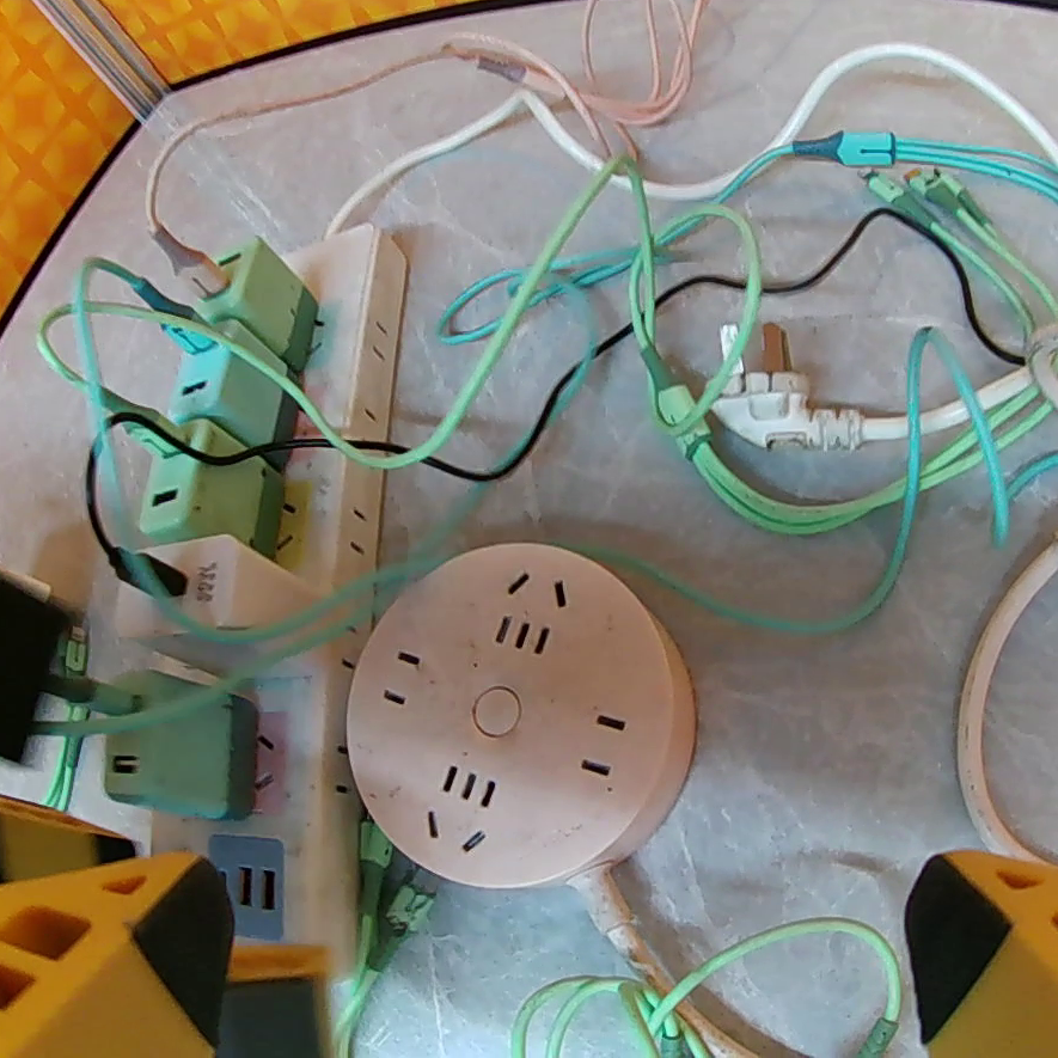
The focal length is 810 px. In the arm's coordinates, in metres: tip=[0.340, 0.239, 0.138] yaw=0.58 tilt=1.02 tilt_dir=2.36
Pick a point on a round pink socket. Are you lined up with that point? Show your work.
Round pink socket: pixel (518, 714)
Going straight down, the gripper lands at: (704, 882)
Offset right in the image ≈ -0.045 m
Offset up in the image ≈ 0.048 m
Image right, in the arm's axes = (cos(yaw), sin(yaw)) = (cos(0.58), sin(0.58)) = (0.836, 0.548)
Image up, in the arm's axes = (-sin(yaw), cos(yaw)) = (-0.548, 0.836)
Move = offset right × image right + offset up × image up = -0.045 × (0.836, 0.548) + 0.048 × (-0.548, 0.836) = (-0.064, 0.015) m
Goal = tip + move = (0.340, 0.239) + (-0.064, 0.015) = (0.276, 0.254) m
Distance to move = √((-0.064)² + 0.015²) = 0.066 m
Lined up (within 0.02 m)? 0.066 ≥ 0.02, so no
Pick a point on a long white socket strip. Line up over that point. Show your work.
Long white socket strip: pixel (365, 397)
Going straight down, the gripper lands at: (704, 882)
Offset right in the image ≈ -0.110 m
Offset up in the image ≈ 0.172 m
Image right, in the arm's axes = (cos(yaw), sin(yaw)) = (cos(0.58), sin(0.58)) = (0.836, 0.548)
Image up, in the arm's axes = (-sin(yaw), cos(yaw)) = (-0.548, 0.836)
Move = offset right × image right + offset up × image up = -0.110 × (0.836, 0.548) + 0.172 × (-0.548, 0.836) = (-0.186, 0.084) m
Goal = tip + move = (0.340, 0.239) + (-0.186, 0.084) = (0.154, 0.323) m
Distance to move = √((-0.186)² + 0.084²) = 0.204 m
Lined up before the move (within 0.02 m)? 0.204 ≥ 0.02, so no
